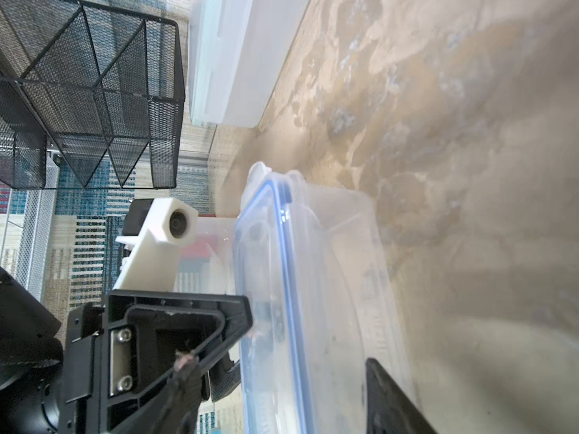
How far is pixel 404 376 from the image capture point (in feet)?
0.394

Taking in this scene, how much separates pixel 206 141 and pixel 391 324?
68.1cm

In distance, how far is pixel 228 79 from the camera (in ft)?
0.758

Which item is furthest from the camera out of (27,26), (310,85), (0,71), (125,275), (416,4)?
(0,71)

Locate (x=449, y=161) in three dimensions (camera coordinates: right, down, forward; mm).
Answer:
(60, -20, 104)

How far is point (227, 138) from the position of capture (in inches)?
18.79

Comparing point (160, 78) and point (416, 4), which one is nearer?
point (416, 4)

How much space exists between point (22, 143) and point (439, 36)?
0.653m

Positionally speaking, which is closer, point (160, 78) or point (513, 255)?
point (513, 255)

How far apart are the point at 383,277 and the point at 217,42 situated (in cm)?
19.3

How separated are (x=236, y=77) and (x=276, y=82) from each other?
0.042 meters

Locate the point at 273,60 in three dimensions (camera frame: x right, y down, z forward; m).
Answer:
(-0.014, -0.126, 0.232)

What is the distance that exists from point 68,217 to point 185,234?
0.620 meters

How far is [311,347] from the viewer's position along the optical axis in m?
0.096

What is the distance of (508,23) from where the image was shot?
0.284 feet

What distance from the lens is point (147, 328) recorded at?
145 millimetres

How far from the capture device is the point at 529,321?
0.264 feet

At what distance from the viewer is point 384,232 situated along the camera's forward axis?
5.23 inches

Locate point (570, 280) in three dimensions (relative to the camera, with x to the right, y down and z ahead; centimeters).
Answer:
(7.4, 1.6, 7.3)

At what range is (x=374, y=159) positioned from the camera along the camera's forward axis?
13.9 cm

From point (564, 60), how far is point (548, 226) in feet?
0.136

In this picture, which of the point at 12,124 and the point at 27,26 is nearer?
the point at 27,26

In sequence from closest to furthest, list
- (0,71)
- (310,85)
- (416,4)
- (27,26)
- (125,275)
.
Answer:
(416,4)
(125,275)
(310,85)
(27,26)
(0,71)
